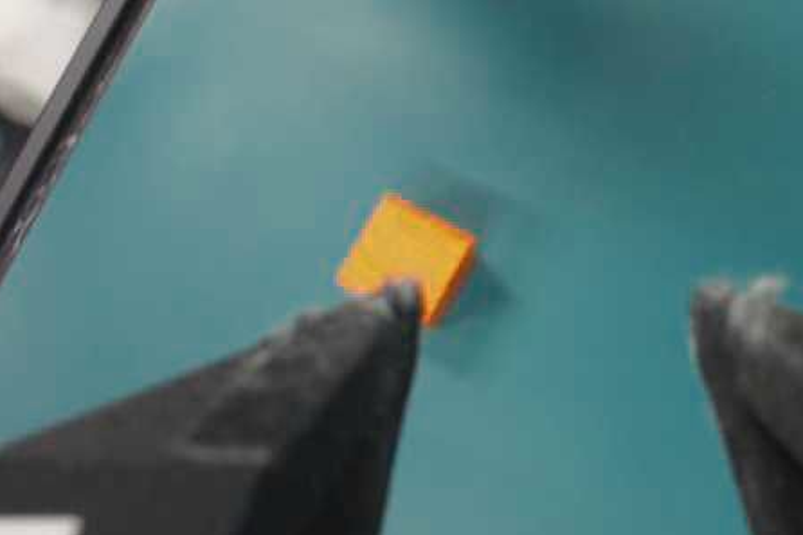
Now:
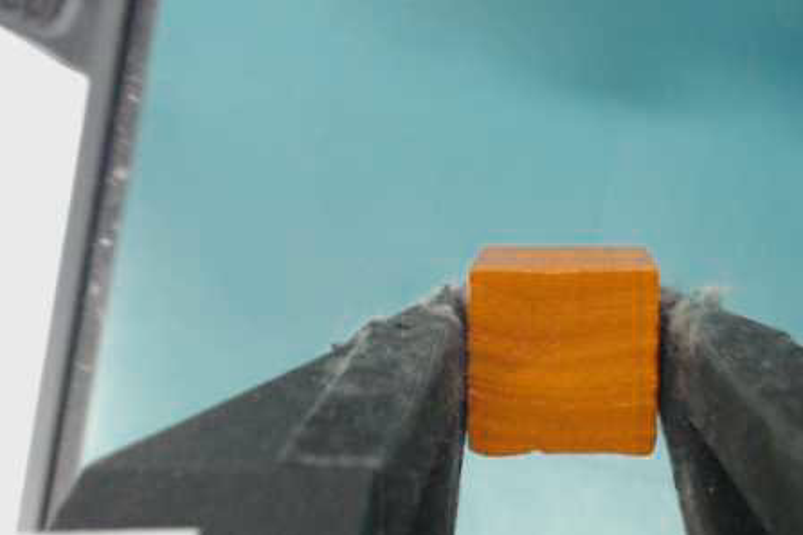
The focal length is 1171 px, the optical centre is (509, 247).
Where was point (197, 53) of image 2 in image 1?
[165, 49]
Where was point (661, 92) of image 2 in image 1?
[509, 149]
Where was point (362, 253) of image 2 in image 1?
[253, 226]
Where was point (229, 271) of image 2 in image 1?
[140, 221]
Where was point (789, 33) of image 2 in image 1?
[608, 125]
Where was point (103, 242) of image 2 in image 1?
[33, 192]
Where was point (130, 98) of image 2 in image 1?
[95, 83]
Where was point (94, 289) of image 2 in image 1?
[12, 229]
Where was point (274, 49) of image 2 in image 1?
[227, 59]
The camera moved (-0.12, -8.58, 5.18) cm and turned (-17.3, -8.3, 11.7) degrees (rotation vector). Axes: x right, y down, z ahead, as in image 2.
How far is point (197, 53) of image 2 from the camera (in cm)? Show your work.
Match in image 1: (165, 49)
Lens distortion: small
Without the rotation = (165, 49) rotated by (17.3, 8.3, -11.7) degrees = (248, -265)
Disparity in y = -265 − 53 = -318 px
Pixels from centre = -265 − 247 = -512 px
Depth = (focal length × move down − pixels from centre × move ahead) ÷ disparity = (1171 × (-8.58) − (-512) × 5.18) ÷ (-318) = (-10047.18 − (-2652.16)) ÷ (-318) = -7395.02 ÷ (-318) = 23.3 cm
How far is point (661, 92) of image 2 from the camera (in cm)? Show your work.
Match in image 1: (509, 149)
Lens distortion: small
Without the rotation = (509, 149) rotated by (17.3, 8.3, -11.7) degrees = (626, -245)
Disparity in y = -245 − 92 = -337 px
Pixels from centre = -245 − 247 = -492 px
Depth = (focal length × move down − pixels from centre × move ahead) ÷ disparity = (1171 × (-8.58) − (-492) × 5.18) ÷ (-337) = (-10047.18 − (-2548.56)) ÷ (-337) = -7498.62 ÷ (-337) = 22.3 cm
